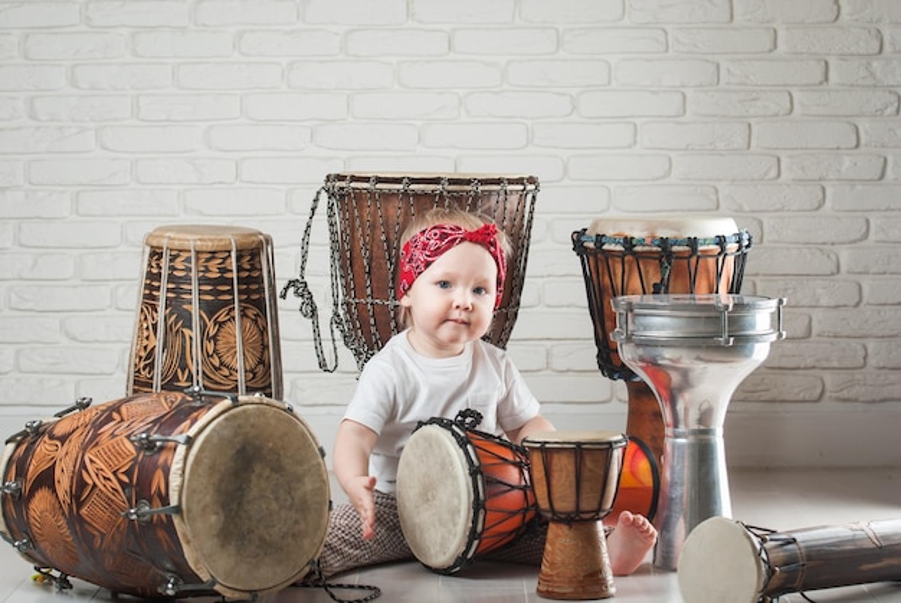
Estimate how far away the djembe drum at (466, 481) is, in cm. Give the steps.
Endpoints: (464, 410), (463, 566)
Real size ~ 30.1 cm
Apparent size = sqrt((464 - 463)**2 + (566 - 410)**2) = 156 px
Focal length ~ 1390 px
Depth = focal length * real size / apparent size = 1390 * 30.1 / 156 = 268.2 cm
